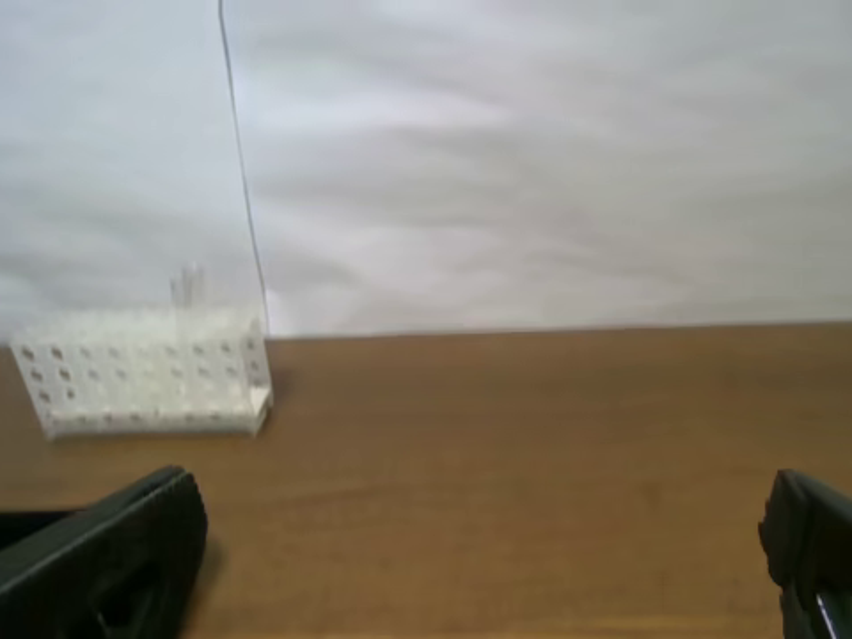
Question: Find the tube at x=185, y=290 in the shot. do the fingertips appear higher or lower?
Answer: The fingertips are lower in the shot.

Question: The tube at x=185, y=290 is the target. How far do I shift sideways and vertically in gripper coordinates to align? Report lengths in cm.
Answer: The gripper should go 24.3 centimeters left and 12.0 centimeters down.

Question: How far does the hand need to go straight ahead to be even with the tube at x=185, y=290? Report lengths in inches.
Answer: Around 13.5 inches forward.

